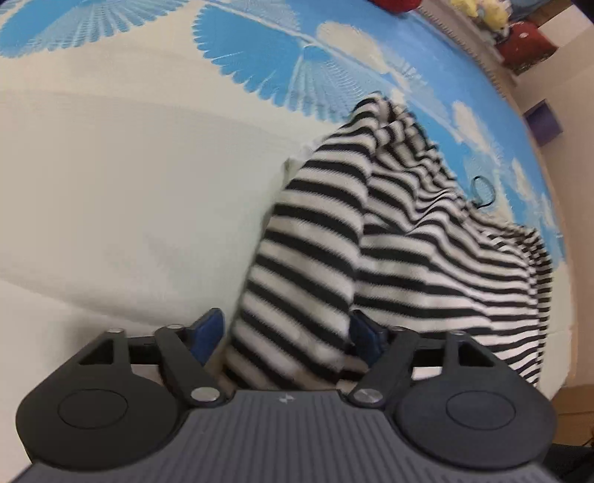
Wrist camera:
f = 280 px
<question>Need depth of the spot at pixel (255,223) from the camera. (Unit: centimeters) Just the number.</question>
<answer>15.8</answer>
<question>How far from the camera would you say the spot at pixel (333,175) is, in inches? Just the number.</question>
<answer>5.9</answer>
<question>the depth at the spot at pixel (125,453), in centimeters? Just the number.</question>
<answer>3.5</answer>
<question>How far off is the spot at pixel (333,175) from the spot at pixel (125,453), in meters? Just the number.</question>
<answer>0.151</answer>
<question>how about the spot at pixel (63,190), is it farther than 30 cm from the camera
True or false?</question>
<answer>false</answer>
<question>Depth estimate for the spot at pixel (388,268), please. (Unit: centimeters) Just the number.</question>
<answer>16.8</answer>
